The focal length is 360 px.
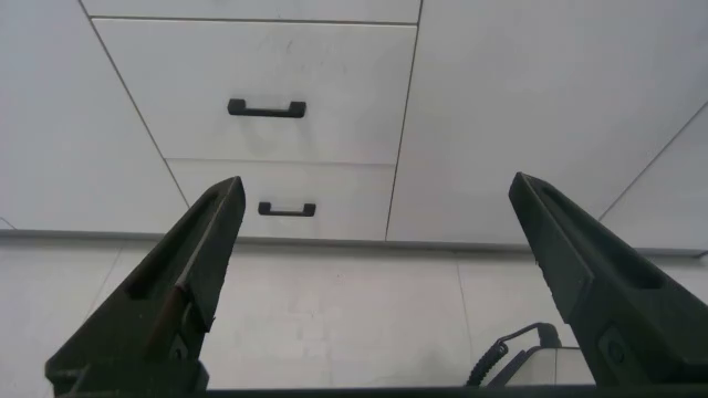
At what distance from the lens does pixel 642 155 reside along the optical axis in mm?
545

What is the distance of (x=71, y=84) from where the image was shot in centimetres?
45.8

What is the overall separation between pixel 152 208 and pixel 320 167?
32.6cm

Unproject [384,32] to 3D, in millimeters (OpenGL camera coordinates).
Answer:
(38, 191, -404)

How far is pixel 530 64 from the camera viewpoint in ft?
1.415

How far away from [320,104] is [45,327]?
70.9 cm

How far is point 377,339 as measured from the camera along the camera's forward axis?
71.3 cm

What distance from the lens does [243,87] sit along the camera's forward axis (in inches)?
18.08

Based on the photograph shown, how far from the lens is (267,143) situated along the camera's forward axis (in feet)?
1.741

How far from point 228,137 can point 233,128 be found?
0.066 feet

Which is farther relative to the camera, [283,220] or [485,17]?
[283,220]

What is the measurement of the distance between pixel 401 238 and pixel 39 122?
60.5 cm

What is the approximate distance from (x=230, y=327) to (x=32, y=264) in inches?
18.49

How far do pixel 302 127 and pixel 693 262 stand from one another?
0.940 metres

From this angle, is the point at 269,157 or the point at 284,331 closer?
the point at 269,157

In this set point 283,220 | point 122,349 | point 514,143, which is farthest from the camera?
point 283,220

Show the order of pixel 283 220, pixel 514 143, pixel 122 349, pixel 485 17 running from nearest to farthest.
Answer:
pixel 122 349 → pixel 485 17 → pixel 514 143 → pixel 283 220

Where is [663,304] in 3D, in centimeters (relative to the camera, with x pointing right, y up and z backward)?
(6.4, -2.1, -7.3)

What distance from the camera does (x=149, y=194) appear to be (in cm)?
61.9

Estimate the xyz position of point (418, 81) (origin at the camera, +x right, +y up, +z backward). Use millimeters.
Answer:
(85, 152, -450)

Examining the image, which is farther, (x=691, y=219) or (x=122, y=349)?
(x=691, y=219)

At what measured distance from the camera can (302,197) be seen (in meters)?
0.623

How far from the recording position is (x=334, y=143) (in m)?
0.530
